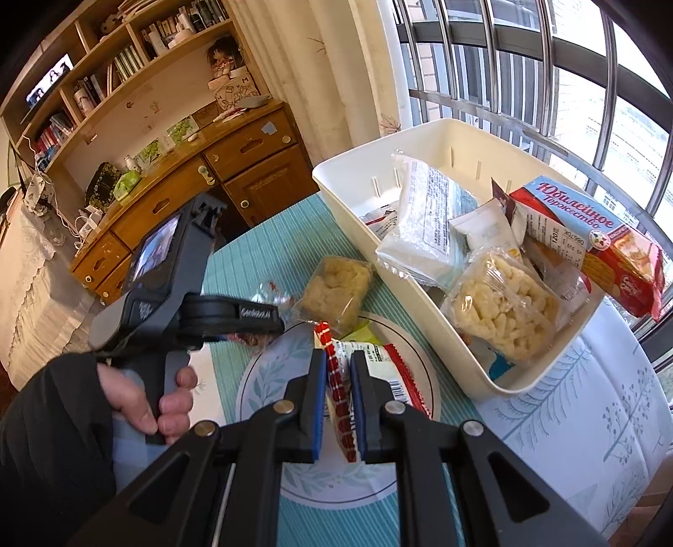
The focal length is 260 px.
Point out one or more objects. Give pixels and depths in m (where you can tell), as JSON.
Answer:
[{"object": "red-edged white sachet", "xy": [373, 369]}, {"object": "cream bin", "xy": [357, 172], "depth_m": 0.319}, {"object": "printed plate", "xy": [268, 378], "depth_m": 0.254}, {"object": "pale rice-cake packet", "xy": [334, 284], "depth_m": 0.259}]

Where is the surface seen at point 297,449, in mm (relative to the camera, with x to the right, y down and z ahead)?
(-11, 44, 60)

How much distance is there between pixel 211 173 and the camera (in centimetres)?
79.7

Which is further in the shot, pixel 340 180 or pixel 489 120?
pixel 489 120

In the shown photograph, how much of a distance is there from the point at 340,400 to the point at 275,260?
10.80 inches

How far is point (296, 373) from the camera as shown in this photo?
0.249m

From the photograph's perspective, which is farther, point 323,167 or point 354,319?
point 323,167

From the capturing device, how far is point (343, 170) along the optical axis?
309mm

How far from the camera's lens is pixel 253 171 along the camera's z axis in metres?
0.863

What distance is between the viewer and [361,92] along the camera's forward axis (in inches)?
13.52

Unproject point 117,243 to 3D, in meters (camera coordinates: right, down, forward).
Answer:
(-0.907, -0.190, 0.762)

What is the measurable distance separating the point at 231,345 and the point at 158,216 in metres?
0.839

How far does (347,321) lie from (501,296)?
139mm

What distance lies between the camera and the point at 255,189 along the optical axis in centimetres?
92.2

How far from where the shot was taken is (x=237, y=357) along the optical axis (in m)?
0.277

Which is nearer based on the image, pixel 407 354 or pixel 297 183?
pixel 407 354

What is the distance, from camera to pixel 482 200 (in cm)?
30.7

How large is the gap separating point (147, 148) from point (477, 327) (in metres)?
1.570
